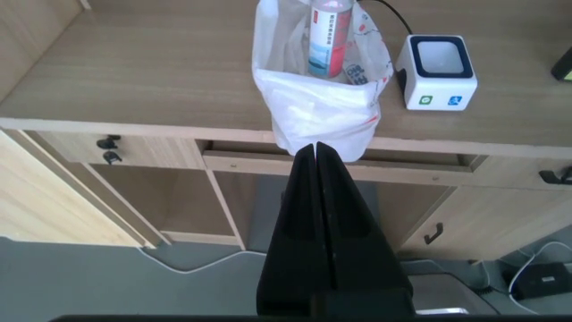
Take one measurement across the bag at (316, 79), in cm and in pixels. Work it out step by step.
Physical size ~ 17.5 cm
Edges: (253, 76), (385, 84)
Size in pixels = sqrt((385 - 253)**2 + (84 - 76)**2) = 132 px
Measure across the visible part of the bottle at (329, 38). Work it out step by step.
Physical size ~ 5.1 cm
Edges: (309, 37), (346, 39)
Size in pixels = sqrt((346 - 309)**2 + (39 - 37)**2) = 37 px
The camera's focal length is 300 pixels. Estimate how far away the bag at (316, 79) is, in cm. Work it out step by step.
Distance from the camera = focal length * physical size / size in pixels = 300 * 17.5 / 132 = 39.8 cm
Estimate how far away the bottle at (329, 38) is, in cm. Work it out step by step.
Distance from the camera = focal length * physical size / size in pixels = 300 * 5.1 / 37 = 41.4 cm
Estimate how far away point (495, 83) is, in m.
0.52
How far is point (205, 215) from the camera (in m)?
1.02
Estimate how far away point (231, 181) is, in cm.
78.4
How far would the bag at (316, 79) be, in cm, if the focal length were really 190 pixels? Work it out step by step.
Distance from the camera = focal length * physical size / size in pixels = 190 * 17.5 / 132 = 25.2 cm
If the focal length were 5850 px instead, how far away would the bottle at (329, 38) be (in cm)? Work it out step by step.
Distance from the camera = focal length * physical size / size in pixels = 5850 * 5.1 / 37 = 806.4 cm
